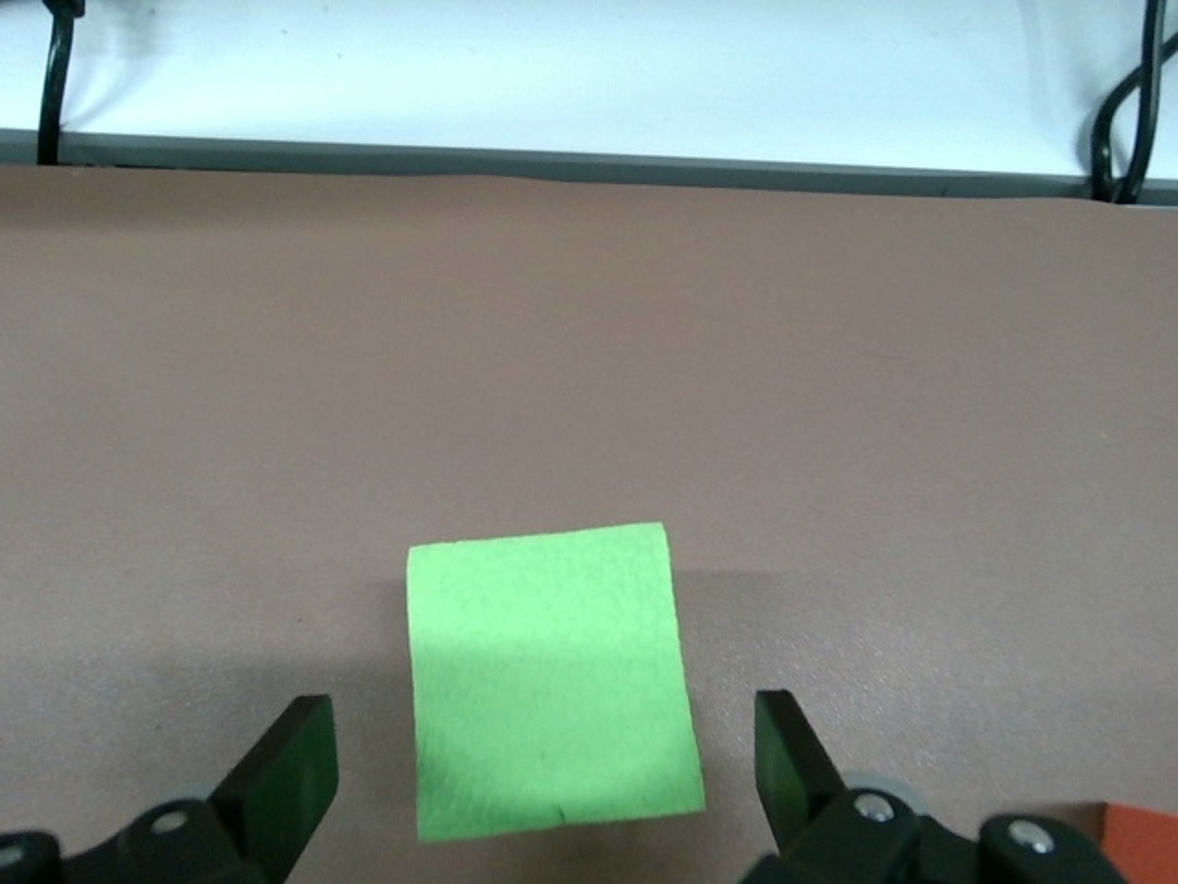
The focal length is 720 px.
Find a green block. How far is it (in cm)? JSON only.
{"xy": [549, 686], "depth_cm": 15.1}
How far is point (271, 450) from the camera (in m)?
0.235
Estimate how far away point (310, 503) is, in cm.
22.8
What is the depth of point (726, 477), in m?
0.229
